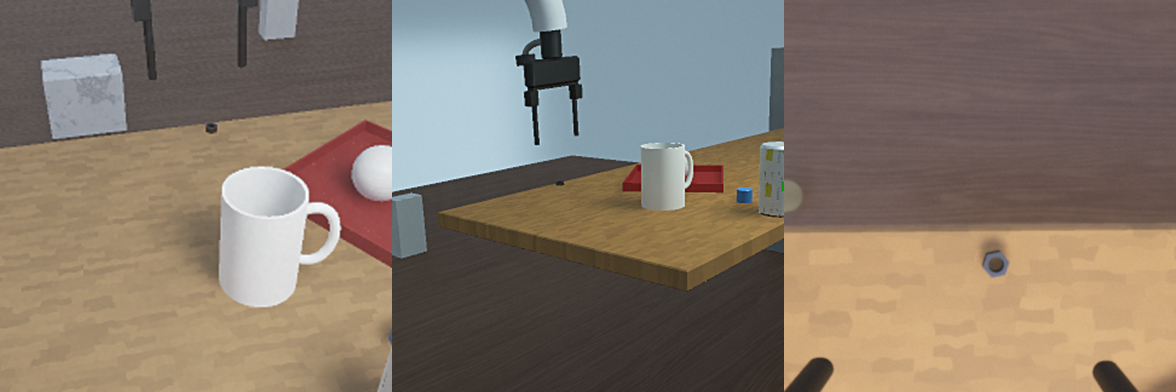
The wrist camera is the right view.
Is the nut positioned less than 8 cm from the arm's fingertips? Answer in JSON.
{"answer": false}
